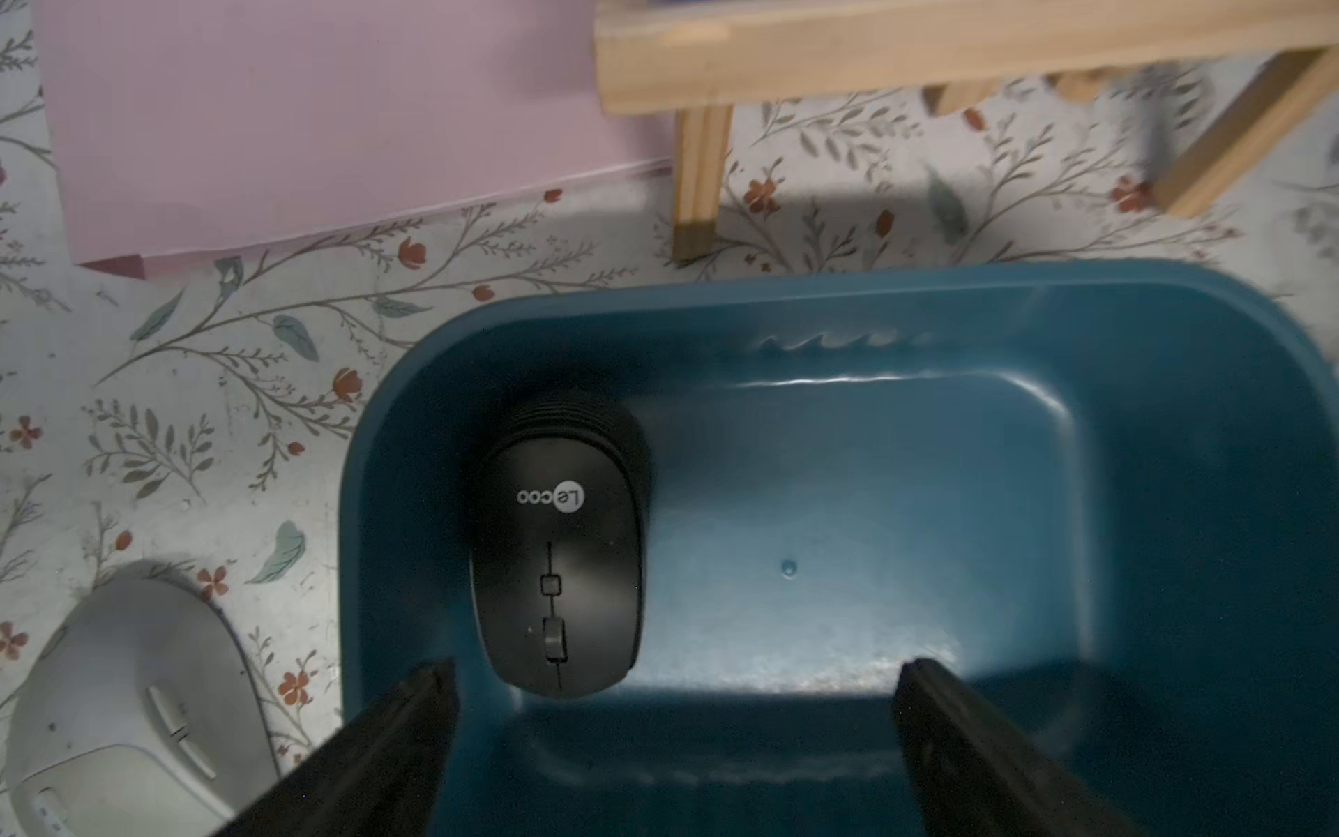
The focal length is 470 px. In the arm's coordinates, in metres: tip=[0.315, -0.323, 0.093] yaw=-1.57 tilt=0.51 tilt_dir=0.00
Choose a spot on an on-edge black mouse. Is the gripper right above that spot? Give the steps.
On-edge black mouse: pixel (560, 486)
Spot straight below the gripper: (668, 573)
Error right in the picture ≈ -0.033 m
Error up in the picture ≈ 0.033 m
Picture right, in the arm's axes = (cos(yaw), sin(yaw)) = (cos(-1.57), sin(-1.57)) = (0.001, -1.000)
Picture up, in the arm's axes = (-sin(yaw), cos(yaw)) = (1.000, 0.001)
Move = error right × picture right + error up × picture up = -0.033 × (0.001, -1.000) + 0.033 × (1.000, 0.001) = (0.033, 0.033) m
Target = tip + move = (0.315, -0.323) + (0.033, 0.033) = (0.348, -0.290) m
Length of the move = √(0.033² + 0.033²) = 0.047 m
Lined up (within 0.02 m)? 0.047 ≥ 0.02, so no
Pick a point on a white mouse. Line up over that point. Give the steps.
White mouse: pixel (137, 727)
Spot straight below the gripper: (668, 573)
Error right in the picture ≈ -0.166 m
Error up in the picture ≈ -0.038 m
Picture right, in the arm's axes = (cos(yaw), sin(yaw)) = (cos(-1.57), sin(-1.57)) = (0.001, -1.000)
Picture up, in the arm's axes = (-sin(yaw), cos(yaw)) = (1.000, 0.001)
Move = error right × picture right + error up × picture up = -0.166 × (0.001, -1.000) + (-0.038) × (1.000, 0.001) = (-0.038, 0.166) m
Target = tip + move = (0.315, -0.323) + (-0.038, 0.166) = (0.277, -0.157) m
Length of the move = √((-0.038)² + 0.166²) = 0.170 m
Lined up before moving (within 0.02 m)? 0.170 ≥ 0.02, so no
